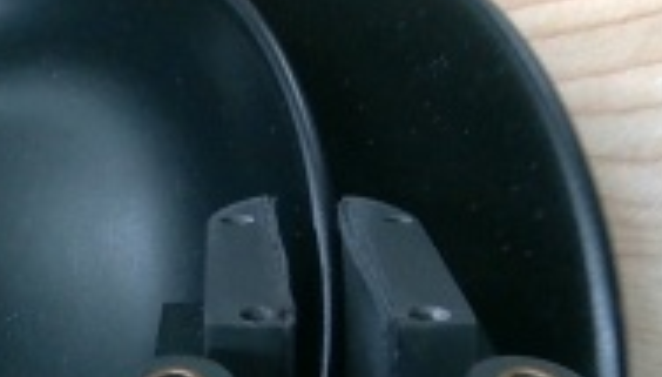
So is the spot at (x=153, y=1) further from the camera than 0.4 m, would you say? no
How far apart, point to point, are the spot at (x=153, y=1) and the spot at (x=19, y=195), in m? Somewhere around 0.057 m.
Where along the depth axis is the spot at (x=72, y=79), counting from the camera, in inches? Looks like 7.1 in.
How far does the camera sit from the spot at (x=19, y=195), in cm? That's 17.8 cm.
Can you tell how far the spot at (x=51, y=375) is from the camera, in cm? Close to 15.4 cm.
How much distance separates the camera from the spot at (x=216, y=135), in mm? 145 mm, roughly.
